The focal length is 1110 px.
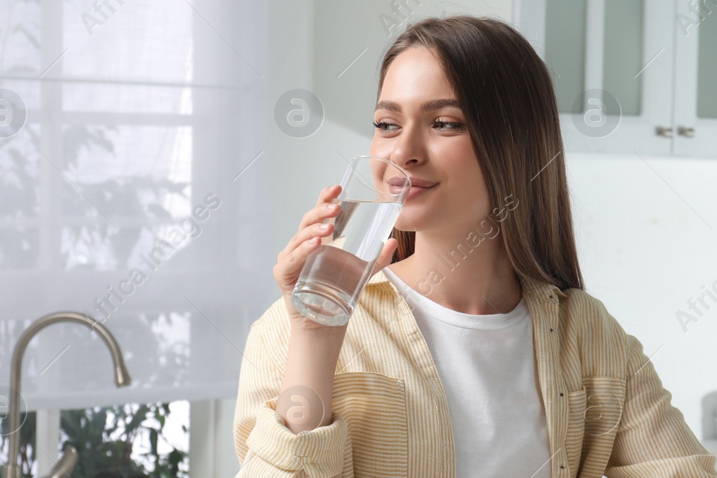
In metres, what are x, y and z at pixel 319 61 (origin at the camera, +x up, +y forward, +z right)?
(0.37, 2.31, -0.08)

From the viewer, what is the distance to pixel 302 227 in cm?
92

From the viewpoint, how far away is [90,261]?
209 cm

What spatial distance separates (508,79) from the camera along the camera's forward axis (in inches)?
43.4

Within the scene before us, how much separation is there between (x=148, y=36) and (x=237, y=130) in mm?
242

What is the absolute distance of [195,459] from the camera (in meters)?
2.36

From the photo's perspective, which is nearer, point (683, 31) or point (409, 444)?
point (409, 444)

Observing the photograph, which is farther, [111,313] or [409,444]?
[111,313]

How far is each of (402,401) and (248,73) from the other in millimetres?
1295

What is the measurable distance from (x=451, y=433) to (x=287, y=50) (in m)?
1.34

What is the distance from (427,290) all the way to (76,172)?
1.11 meters

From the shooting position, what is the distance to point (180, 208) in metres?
2.18

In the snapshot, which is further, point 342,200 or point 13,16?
point 13,16

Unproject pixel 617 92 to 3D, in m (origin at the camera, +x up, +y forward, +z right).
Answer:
(0.29, 2.18, 0.51)

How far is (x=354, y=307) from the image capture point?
0.93 m

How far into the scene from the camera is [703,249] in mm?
2770

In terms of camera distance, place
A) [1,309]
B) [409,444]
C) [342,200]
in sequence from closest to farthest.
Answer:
[342,200]
[409,444]
[1,309]

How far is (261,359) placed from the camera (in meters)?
1.04

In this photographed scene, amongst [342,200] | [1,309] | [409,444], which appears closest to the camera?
[342,200]

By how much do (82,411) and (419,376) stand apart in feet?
4.41

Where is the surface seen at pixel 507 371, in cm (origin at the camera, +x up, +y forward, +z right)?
(-14, 114, 15)

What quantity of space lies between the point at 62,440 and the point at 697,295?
1552 millimetres

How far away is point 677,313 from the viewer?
2736 millimetres
